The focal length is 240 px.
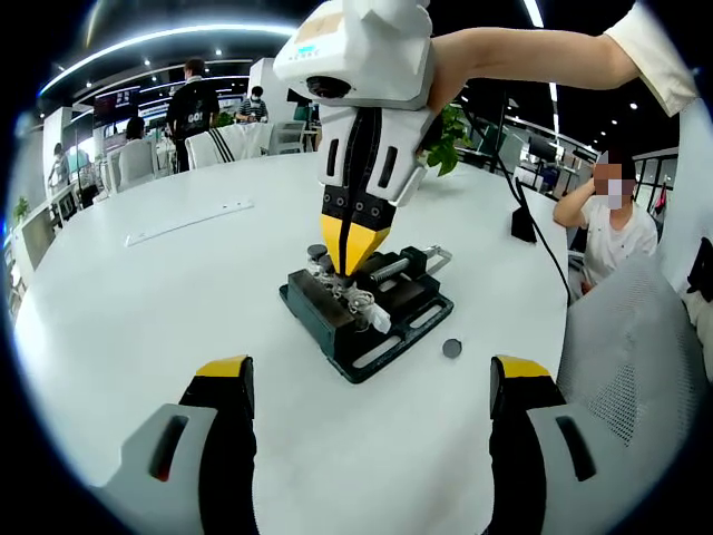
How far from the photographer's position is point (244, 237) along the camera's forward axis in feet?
1.123

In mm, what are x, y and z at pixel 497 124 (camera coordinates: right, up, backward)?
(1000, 1023, -1374)

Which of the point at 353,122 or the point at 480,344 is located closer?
the point at 353,122

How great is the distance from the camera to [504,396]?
0.231ft

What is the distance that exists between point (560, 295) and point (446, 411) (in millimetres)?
318

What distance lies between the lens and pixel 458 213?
56.5 centimetres

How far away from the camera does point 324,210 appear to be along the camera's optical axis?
174 millimetres

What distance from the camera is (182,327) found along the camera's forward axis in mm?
179

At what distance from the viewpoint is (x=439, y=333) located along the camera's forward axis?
225 mm

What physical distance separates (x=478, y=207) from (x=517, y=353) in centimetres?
54.6

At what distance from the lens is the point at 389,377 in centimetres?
17.9

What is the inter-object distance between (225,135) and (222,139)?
0.092 ft

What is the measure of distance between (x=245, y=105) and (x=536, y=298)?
13.962 feet

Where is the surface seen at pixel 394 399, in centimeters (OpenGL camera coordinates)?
(2.3, -11.1, -16.1)

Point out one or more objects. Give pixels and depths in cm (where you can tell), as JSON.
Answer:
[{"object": "vials", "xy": [337, 292], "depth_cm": 19.3}, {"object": "mesh chair", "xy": [635, 357]}]

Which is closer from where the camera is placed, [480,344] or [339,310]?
[339,310]

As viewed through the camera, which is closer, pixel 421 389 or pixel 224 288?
pixel 421 389

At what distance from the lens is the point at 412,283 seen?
0.829 ft
